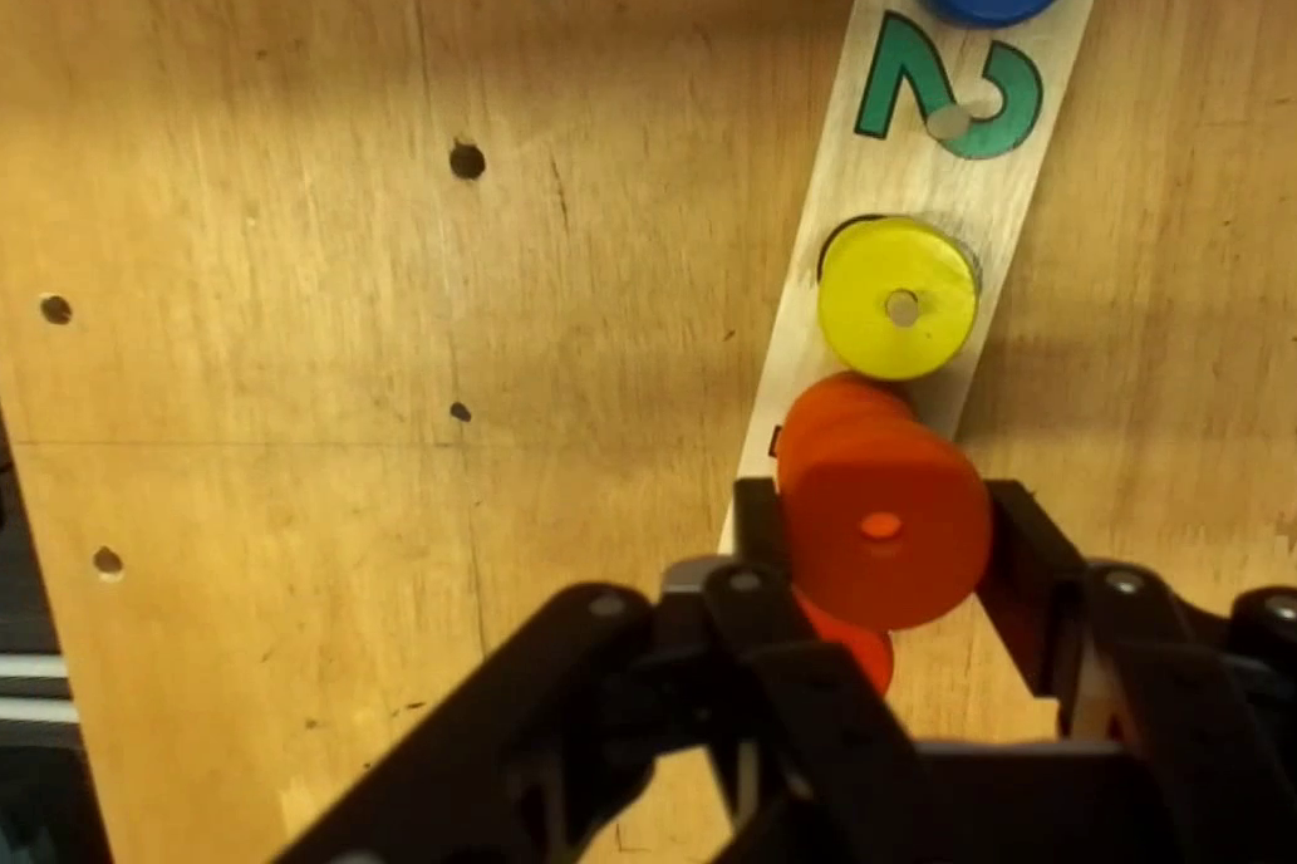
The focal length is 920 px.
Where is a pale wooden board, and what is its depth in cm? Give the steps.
Position in the image: (893, 175)
Edges: (809, 189), (1016, 243)
Apparent size = sqrt((1016 - 809)**2 + (243 - 189)**2) = 214 px
True size ~ 5.4 cm
Depth = focal length * true size / apparent size = 920 * 5.4 / 214 = 23.2 cm
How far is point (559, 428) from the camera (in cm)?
26.4
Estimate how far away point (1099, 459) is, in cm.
25.4
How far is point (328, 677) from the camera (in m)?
0.30
